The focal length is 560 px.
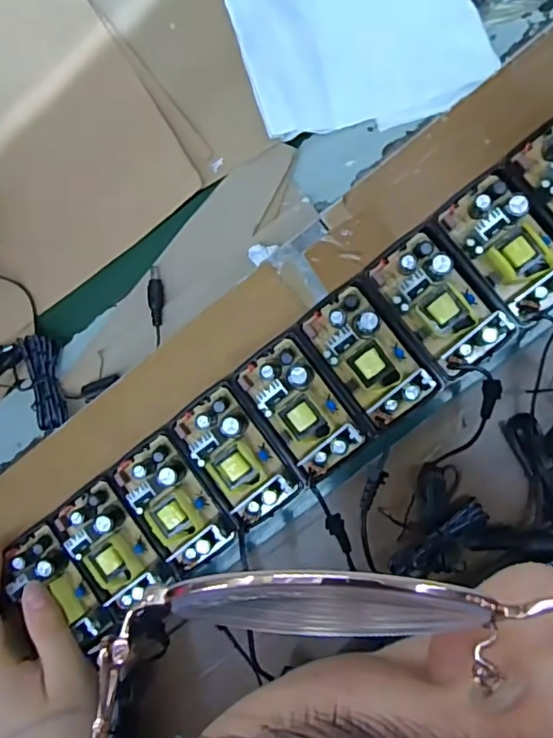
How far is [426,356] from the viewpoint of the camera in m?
0.314

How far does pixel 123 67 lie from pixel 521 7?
26.9cm

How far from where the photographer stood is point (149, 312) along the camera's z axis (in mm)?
386

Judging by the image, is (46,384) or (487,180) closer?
(487,180)

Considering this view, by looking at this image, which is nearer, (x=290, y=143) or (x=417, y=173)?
(x=417, y=173)

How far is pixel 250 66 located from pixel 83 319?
21.1 centimetres

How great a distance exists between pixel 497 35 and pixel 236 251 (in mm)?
221

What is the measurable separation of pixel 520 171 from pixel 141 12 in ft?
0.937

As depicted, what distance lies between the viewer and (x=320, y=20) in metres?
0.364

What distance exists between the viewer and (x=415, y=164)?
320mm

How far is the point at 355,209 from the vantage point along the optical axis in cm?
32.5

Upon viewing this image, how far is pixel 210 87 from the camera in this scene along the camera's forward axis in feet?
1.299

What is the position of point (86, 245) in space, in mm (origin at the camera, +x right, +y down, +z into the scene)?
(-140, -91, 410)

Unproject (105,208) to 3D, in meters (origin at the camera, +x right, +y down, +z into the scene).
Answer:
(-0.125, -0.118, 0.406)

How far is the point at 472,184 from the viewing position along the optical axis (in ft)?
1.026

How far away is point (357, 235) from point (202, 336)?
0.364 feet

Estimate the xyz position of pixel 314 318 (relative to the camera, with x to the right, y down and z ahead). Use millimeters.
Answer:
(22, -30, 324)

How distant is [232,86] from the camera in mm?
398

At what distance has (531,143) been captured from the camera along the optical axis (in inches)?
12.06

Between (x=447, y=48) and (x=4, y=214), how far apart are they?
12.91 inches

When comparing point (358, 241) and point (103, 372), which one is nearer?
point (358, 241)
